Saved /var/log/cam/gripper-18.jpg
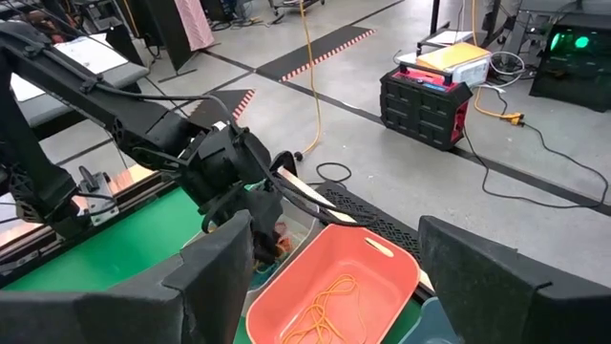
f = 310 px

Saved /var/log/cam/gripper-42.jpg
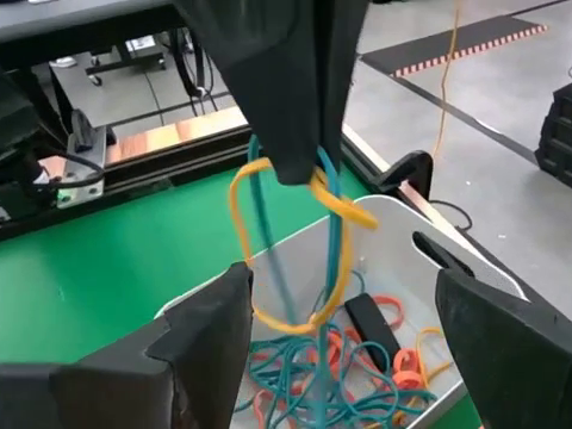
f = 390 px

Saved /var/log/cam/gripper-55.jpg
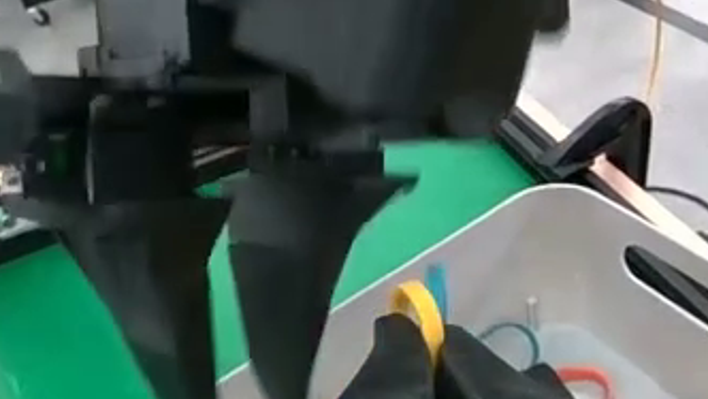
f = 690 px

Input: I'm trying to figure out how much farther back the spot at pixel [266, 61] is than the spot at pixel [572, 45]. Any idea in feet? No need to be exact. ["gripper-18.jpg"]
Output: 5
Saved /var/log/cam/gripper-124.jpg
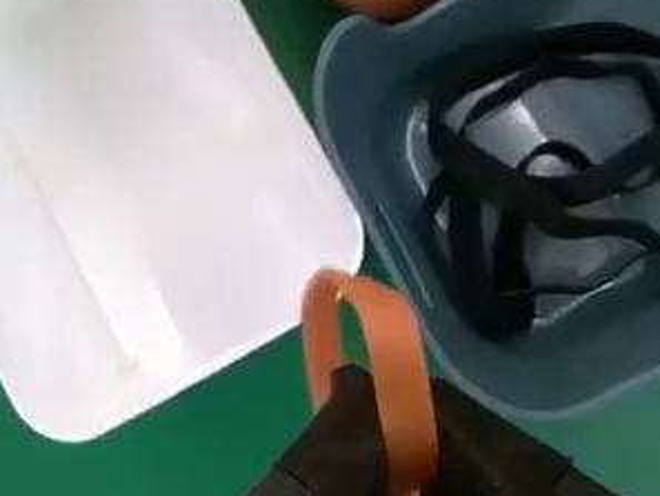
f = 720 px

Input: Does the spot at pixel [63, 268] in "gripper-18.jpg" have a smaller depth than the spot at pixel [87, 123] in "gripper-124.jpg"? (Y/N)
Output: N.
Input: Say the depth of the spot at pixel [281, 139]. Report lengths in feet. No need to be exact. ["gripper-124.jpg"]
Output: 1
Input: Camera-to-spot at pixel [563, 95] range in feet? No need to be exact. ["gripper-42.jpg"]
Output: 5
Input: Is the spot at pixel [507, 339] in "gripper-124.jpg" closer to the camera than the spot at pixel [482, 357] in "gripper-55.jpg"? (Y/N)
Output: N.
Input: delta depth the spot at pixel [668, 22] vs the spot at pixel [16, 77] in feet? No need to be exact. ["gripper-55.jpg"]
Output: 7
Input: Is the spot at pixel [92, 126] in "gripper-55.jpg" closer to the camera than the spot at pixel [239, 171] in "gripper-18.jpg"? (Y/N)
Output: Y.
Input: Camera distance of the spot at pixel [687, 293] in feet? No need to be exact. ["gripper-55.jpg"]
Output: 1
